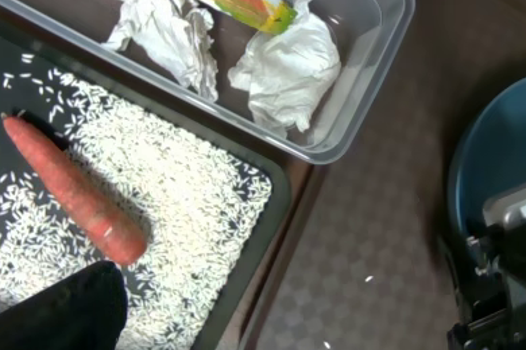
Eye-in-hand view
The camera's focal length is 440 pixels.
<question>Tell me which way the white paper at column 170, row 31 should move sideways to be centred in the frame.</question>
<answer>Right.</answer>
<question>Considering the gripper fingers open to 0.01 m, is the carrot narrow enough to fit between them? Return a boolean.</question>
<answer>False</answer>
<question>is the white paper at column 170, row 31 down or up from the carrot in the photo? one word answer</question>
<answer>Up.</answer>
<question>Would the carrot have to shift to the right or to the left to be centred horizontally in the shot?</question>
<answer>Right.</answer>
